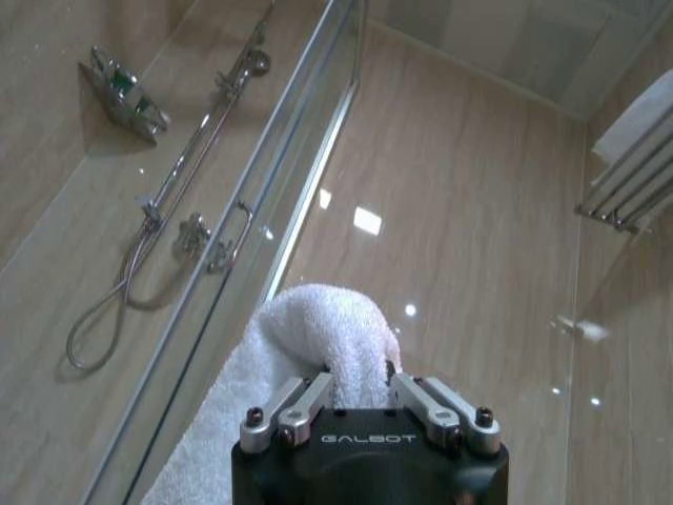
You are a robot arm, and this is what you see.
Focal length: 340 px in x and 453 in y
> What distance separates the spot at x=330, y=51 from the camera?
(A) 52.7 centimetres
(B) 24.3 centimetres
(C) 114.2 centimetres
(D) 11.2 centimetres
(C) 114.2 centimetres
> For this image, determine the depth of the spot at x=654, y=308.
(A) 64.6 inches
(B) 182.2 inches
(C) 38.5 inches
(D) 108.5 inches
(C) 38.5 inches
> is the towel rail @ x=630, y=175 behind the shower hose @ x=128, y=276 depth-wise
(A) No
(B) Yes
(A) No
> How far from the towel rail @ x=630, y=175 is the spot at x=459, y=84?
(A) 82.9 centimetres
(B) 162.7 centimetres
(A) 82.9 centimetres
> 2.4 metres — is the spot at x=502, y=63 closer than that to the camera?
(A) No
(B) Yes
(B) Yes
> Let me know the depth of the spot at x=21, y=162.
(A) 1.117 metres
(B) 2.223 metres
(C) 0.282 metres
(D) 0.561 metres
(A) 1.117 metres
